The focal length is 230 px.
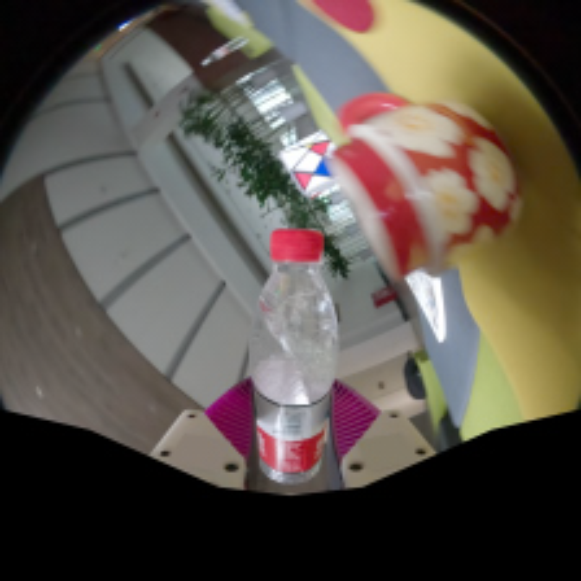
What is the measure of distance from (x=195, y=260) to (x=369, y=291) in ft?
14.556

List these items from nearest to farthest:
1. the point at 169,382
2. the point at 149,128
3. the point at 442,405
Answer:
the point at 442,405 → the point at 169,382 → the point at 149,128

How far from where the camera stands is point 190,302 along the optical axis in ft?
11.446

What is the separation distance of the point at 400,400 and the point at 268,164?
26.989 ft

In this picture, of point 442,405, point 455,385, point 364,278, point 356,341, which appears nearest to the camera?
point 455,385

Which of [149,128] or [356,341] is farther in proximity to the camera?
[356,341]

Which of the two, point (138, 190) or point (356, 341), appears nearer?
point (138, 190)

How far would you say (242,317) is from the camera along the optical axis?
4705 mm

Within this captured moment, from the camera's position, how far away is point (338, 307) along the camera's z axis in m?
6.126

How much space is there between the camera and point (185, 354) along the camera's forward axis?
293.0cm

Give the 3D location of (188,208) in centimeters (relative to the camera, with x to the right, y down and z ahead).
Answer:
(-220.8, -173.9, 430.1)

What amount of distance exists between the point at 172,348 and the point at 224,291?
76.53 inches

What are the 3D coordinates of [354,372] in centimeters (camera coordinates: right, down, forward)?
(155.5, 202.9, 519.2)

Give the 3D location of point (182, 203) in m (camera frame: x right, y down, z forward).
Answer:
(-2.293, -1.830, 4.182)

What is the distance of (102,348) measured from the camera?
1677 millimetres

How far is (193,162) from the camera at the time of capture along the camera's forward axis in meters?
5.186

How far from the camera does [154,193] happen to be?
3.469m

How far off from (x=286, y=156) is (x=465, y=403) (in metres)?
1.052

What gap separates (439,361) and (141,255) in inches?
141.94

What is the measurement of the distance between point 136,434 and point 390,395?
817.1 cm

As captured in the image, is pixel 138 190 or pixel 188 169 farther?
pixel 188 169

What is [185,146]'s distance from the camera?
4.959m

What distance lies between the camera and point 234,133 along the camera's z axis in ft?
10.161
